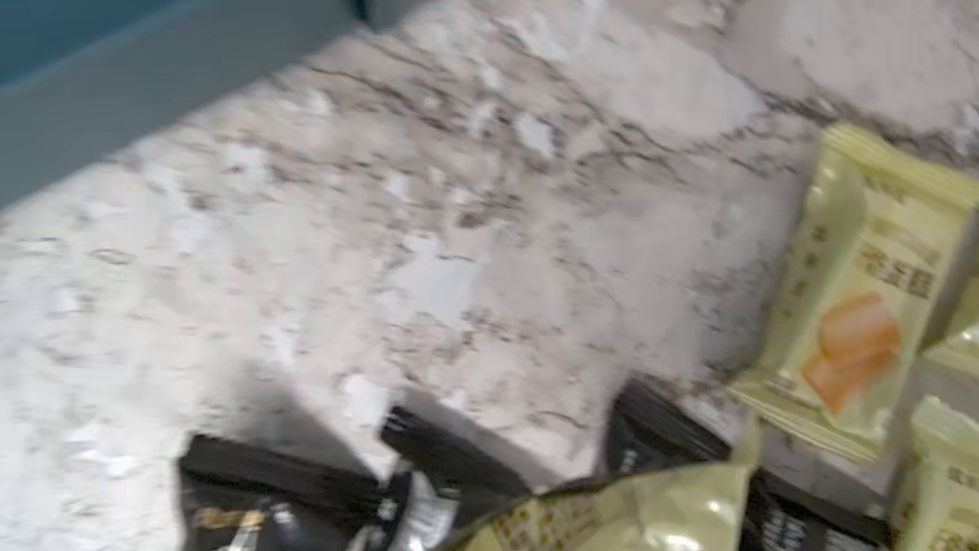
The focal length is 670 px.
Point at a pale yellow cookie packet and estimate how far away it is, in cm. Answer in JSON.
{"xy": [884, 213], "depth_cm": 18.5}
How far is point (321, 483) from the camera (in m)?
0.172
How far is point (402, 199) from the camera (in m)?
0.179
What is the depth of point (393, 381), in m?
0.184
